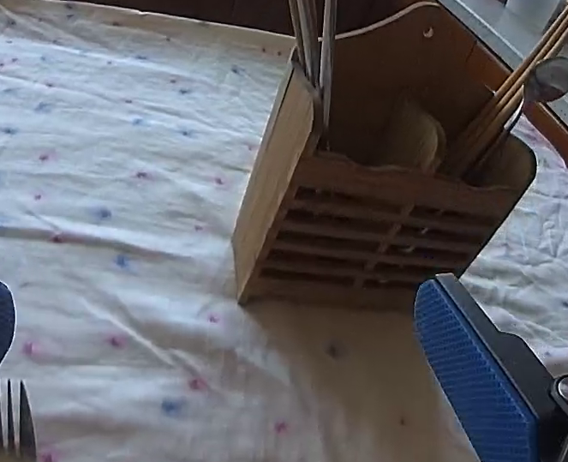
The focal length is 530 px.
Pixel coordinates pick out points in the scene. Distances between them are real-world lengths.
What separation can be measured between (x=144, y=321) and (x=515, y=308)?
288mm

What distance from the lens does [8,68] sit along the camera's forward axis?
1.299 ft

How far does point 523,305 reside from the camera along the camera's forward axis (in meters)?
0.404

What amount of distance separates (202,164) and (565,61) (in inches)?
10.54

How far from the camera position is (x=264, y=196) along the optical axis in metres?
0.297

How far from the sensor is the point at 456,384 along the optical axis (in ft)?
0.336

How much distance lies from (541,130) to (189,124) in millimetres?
585

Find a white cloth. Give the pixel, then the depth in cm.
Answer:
(81,119), 38.4 cm

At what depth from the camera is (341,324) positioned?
0.333m

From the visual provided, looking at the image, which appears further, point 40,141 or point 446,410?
point 40,141

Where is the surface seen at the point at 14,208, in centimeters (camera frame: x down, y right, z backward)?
(-0.9, -16.6, -29.9)

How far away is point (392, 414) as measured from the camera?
11.64 inches

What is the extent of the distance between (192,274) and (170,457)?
0.391 feet

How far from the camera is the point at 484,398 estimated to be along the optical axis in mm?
90

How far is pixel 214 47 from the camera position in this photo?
0.516m

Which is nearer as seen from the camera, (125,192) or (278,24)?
(125,192)

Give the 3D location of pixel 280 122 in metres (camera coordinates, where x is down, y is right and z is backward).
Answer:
(-0.058, -0.002, -0.281)

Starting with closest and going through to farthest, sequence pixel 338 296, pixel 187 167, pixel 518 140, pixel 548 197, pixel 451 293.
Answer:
pixel 451 293
pixel 518 140
pixel 338 296
pixel 187 167
pixel 548 197

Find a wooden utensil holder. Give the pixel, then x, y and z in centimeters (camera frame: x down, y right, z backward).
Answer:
(364, 222), at (-0.4, 4.3, -28.3)
